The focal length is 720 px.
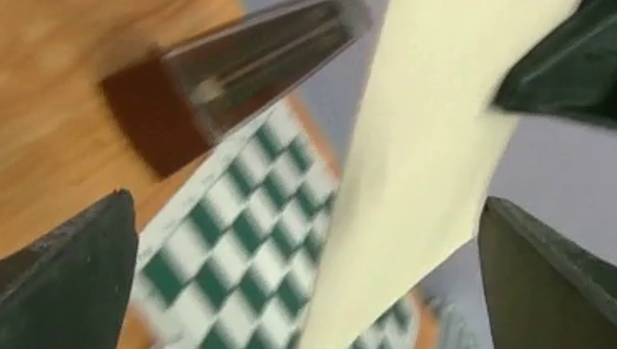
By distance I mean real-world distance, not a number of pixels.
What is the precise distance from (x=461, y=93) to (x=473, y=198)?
56 millimetres

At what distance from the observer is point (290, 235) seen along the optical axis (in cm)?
70.0

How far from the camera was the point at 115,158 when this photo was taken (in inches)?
21.34

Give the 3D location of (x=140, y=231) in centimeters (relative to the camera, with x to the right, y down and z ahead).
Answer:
(-12.5, 4.2, 53.9)

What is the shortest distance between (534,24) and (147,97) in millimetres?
388

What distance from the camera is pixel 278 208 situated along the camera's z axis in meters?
0.700

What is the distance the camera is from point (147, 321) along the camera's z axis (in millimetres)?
514

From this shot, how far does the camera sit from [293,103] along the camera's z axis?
2.612ft

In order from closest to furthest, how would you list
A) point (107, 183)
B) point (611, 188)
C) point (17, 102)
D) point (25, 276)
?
point (25, 276)
point (17, 102)
point (107, 183)
point (611, 188)

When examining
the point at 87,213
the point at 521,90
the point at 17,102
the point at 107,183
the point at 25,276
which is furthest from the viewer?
the point at 107,183

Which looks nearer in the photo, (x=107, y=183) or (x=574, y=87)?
(x=574, y=87)

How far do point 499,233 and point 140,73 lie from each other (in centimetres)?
44.2

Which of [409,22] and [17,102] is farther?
[17,102]

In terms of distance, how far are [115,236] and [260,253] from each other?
1.709ft

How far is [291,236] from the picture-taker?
0.702 metres

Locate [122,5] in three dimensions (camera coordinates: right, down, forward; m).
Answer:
(-0.159, -0.144, 0.606)

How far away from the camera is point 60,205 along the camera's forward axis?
0.486m

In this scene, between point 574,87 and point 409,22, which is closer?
point 409,22

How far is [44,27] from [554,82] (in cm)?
41.9

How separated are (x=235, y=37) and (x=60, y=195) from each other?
0.164 m

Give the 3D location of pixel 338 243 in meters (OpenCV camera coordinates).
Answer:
(0.008, 0.017, 0.185)

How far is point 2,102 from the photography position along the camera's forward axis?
473mm

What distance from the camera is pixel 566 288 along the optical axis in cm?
10.1
